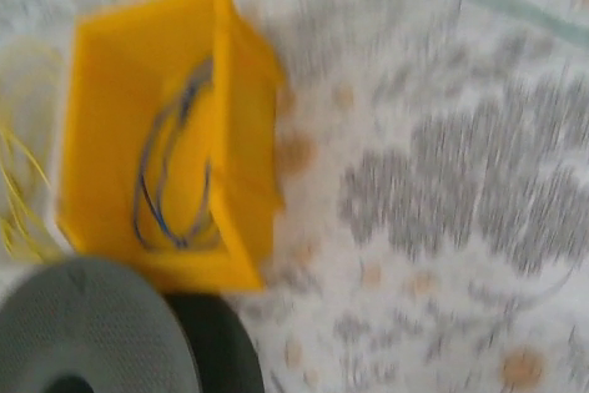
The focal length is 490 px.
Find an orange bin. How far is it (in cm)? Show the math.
Location: (139, 51)
Edge pixels: (64, 130), (274, 134)
Size in the image = √((274 − 64)² + (134 − 130)²) = 210 px
True size ≈ 13.3 cm
Depth = focal length × true size ÷ size in the image = 490 × 13.3 ÷ 210 = 31.0 cm
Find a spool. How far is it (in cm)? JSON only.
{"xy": [86, 344], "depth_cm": 28.7}
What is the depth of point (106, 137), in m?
0.327
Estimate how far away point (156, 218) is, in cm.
34.7
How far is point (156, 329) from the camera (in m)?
0.266
